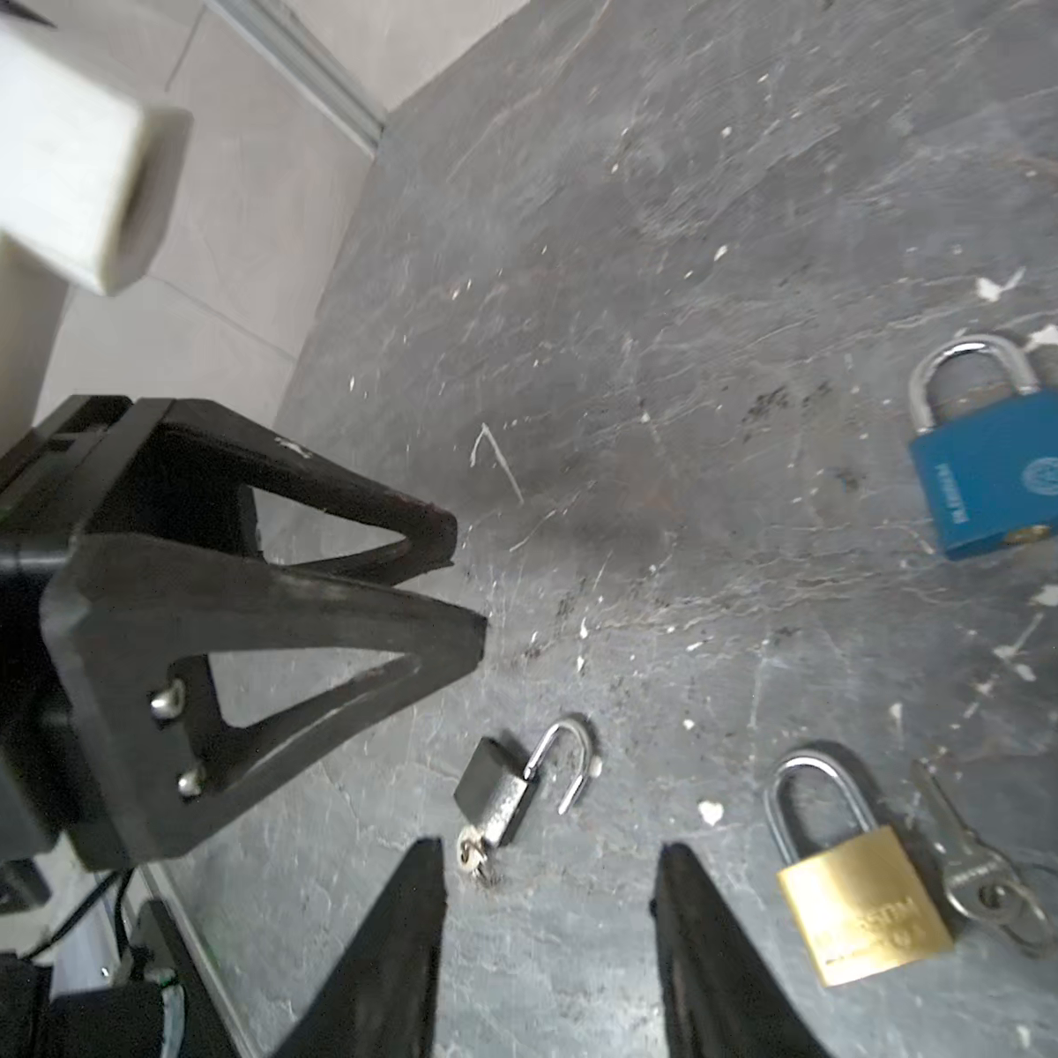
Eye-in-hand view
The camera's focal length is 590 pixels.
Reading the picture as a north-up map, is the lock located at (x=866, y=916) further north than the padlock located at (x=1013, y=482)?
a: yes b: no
b
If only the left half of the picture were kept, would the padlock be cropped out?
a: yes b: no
a
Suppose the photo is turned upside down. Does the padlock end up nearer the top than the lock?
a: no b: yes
a
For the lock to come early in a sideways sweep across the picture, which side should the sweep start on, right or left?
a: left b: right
b
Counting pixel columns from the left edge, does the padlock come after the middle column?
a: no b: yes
b
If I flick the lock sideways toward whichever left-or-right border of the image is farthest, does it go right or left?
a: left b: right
a
